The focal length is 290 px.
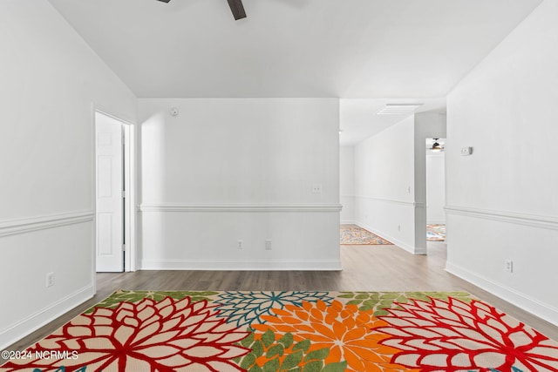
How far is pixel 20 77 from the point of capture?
7.89 ft

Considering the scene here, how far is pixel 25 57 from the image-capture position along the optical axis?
8.06ft

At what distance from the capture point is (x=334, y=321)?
101 inches

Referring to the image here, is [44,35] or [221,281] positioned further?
[221,281]

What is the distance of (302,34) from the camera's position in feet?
10.3

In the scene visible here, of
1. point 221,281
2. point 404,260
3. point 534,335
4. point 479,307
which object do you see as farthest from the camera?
point 404,260

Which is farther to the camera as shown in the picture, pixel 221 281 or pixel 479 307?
pixel 221 281

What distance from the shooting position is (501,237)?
3215 millimetres

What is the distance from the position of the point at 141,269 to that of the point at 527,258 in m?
4.68

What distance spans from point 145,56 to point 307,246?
3.22 meters

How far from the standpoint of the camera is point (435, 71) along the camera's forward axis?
3652mm

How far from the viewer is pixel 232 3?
2.31 metres

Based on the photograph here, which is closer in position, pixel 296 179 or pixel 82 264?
pixel 82 264

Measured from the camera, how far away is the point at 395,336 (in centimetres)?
230

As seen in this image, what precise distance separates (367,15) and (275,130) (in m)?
1.88

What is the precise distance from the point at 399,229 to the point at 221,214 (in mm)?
3768

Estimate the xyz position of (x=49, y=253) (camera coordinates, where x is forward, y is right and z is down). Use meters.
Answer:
(2.69, -2.11, 0.62)

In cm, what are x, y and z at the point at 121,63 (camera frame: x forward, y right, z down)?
(353, -189, -148)

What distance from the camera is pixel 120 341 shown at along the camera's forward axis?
2.26 m

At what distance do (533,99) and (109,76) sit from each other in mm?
4612

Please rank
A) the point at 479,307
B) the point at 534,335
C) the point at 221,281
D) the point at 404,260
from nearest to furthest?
the point at 534,335 → the point at 479,307 → the point at 221,281 → the point at 404,260

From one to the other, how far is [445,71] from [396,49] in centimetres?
85

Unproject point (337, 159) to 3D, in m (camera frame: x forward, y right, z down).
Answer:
(4.24, 0.85, -0.38)
